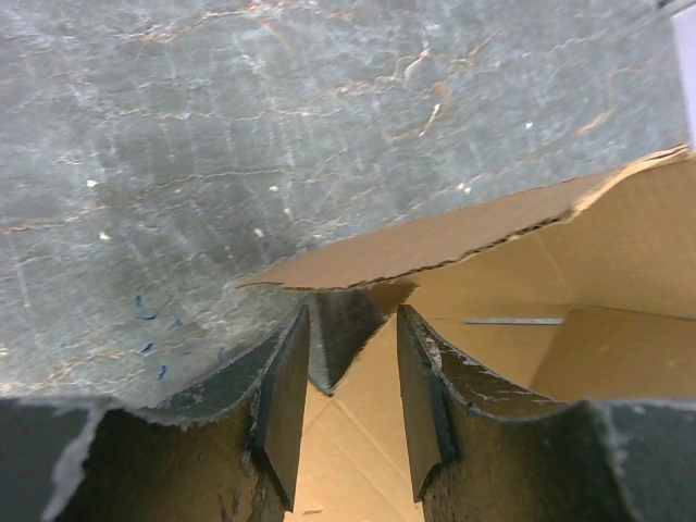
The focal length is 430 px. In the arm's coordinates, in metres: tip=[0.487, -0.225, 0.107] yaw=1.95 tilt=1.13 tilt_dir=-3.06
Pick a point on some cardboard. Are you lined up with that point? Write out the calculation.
Cardboard: pixel (593, 250)
Going straight down, the gripper lands at: (259, 320)
Gap right in the image ≈ 0.066 m
Gap up in the image ≈ 0.020 m
Image right, in the arm's axes = (cos(yaw), sin(yaw)) = (cos(1.95), sin(1.95)) = (-0.370, 0.929)
Image up, in the arm's axes = (-sin(yaw), cos(yaw)) = (-0.929, -0.370)
Move = gap right × image right + gap up × image up = 0.066 × (-0.370, 0.929) + 0.020 × (-0.929, -0.370) = (-0.043, 0.054) m
Goal = tip + move = (0.487, -0.225) + (-0.043, 0.054) = (0.444, -0.171) m
Length of the move = √((-0.043)² + 0.054²) = 0.069 m
Lined up (within 0.02 m)? 0.069 ≥ 0.02, so no
